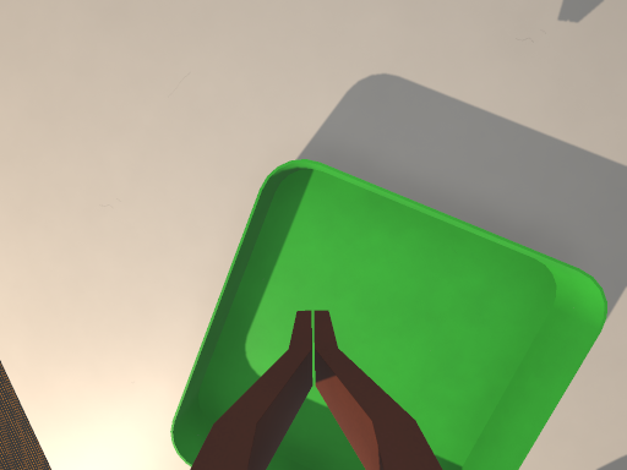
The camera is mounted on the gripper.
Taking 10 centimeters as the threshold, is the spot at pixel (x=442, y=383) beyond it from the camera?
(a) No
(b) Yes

b

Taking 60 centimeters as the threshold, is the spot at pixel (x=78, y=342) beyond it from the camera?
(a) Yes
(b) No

b

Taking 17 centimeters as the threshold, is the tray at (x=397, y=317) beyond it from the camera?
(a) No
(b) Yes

b

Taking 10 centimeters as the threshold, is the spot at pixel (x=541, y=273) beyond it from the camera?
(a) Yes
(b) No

a

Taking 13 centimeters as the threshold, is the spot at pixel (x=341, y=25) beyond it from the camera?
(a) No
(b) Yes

b

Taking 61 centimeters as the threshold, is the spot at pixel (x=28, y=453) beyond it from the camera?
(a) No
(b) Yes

b

